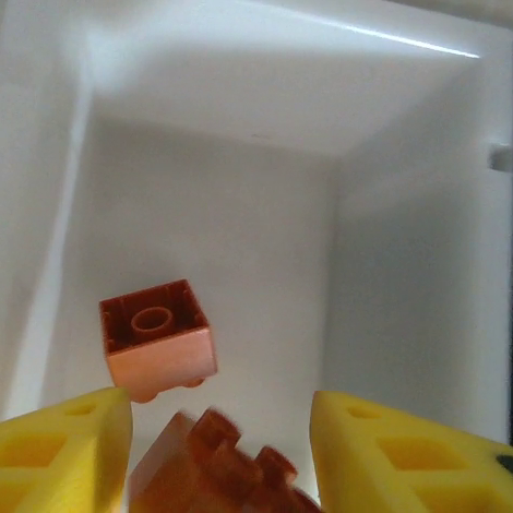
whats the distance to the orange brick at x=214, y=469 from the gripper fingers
0.7 inches away.

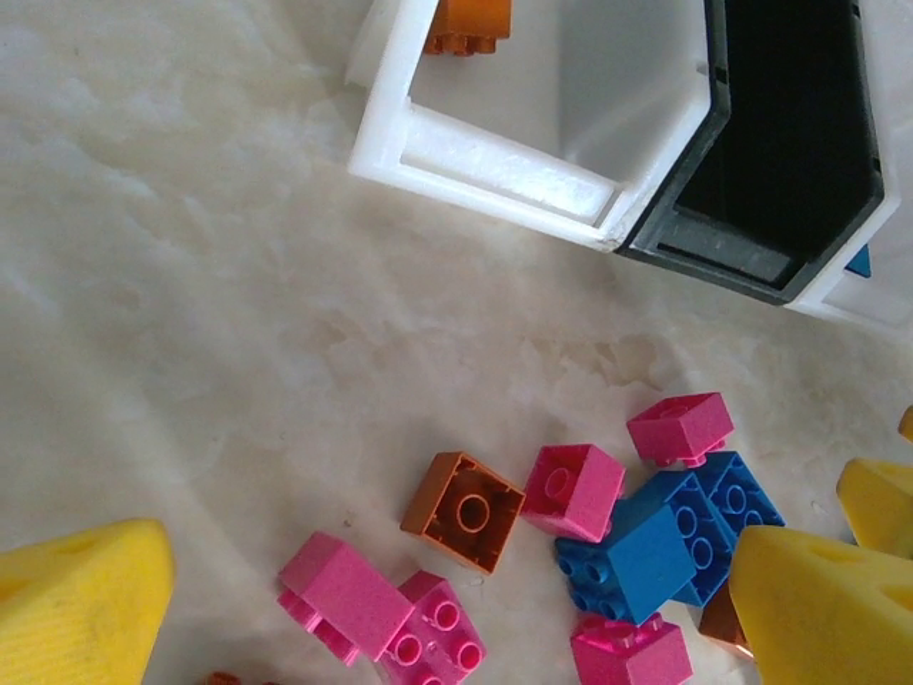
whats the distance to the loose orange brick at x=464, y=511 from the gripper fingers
4.4 inches away.

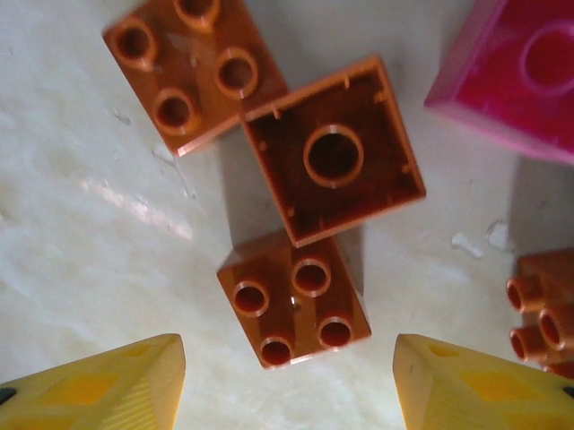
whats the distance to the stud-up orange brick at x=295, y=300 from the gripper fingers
0.6 inches away.

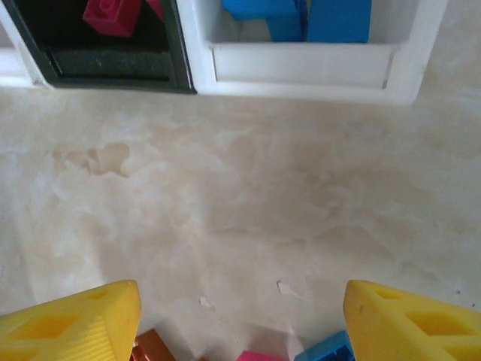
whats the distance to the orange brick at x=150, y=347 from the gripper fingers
4.7 inches away.

